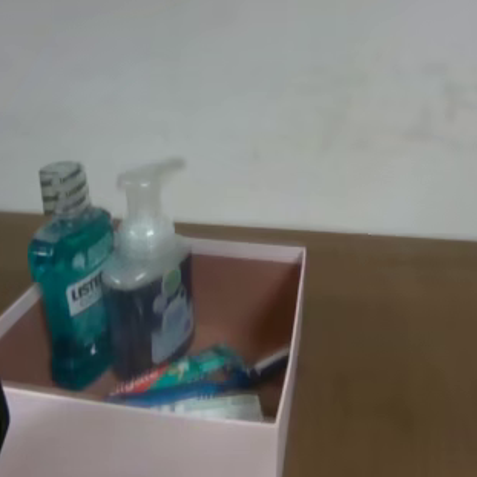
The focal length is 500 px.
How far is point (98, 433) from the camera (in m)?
0.27
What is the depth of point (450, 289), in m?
0.53
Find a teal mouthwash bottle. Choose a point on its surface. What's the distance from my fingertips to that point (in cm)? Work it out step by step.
Where the fingertips would meet: at (242, 395), depth ≈ 9.5 cm
Teal mouthwash bottle: at (69, 250), depth ≈ 35.0 cm
Ahead = object depth - fingertip depth = 35.0 - 9.5 = 25.5 cm
Right of the fingertips ≈ -12.2 cm
Down from the fingertips ≈ -0.8 cm
Total distance = √(ahead² + right² + down²) = √(25.5² + (-12.2)² + (-0.8)²) = 28.3 cm
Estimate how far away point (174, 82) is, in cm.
61.3
